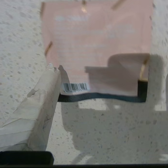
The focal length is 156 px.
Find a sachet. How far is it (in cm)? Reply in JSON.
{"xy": [98, 45], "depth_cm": 12.3}
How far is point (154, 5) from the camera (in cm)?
11.1
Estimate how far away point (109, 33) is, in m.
0.12
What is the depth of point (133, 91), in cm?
13.3
